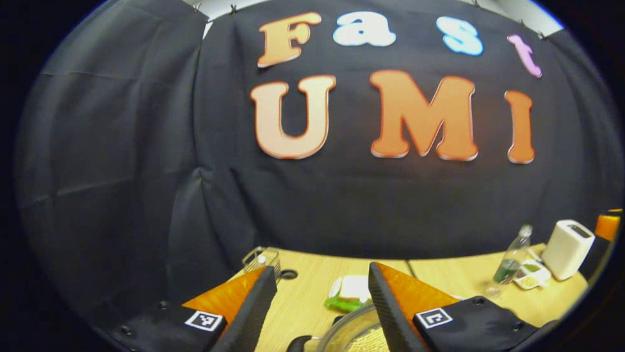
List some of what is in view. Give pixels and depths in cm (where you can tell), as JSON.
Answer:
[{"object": "water bottle", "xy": [510, 262]}, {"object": "wire holder", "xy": [261, 258]}, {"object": "white toaster", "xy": [568, 248]}, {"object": "wooden table", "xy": [303, 301], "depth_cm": 44.5}, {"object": "divided dish", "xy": [532, 274]}, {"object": "sandwich", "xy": [348, 291], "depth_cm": 44.6}]

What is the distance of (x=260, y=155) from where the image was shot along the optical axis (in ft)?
2.249

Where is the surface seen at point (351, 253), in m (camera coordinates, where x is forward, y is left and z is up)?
(0.679, -0.140, -0.321)

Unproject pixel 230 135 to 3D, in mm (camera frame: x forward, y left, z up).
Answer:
(689, 303, 167)

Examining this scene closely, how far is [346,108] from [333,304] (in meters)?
0.602

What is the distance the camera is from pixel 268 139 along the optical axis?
25.73 inches

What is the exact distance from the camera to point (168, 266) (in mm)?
492

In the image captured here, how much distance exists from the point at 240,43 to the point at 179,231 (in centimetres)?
85.7

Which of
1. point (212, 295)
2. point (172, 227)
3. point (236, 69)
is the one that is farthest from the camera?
point (236, 69)

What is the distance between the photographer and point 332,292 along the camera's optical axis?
1.542 ft

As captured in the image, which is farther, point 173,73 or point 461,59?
point 173,73

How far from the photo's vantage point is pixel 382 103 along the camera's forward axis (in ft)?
1.654

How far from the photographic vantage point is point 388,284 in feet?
0.310

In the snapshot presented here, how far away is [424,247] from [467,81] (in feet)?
2.036

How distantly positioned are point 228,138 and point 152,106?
324 millimetres

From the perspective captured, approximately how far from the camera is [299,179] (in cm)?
66.2

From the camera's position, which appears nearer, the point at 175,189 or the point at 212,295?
the point at 212,295

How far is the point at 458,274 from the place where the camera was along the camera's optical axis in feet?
1.511
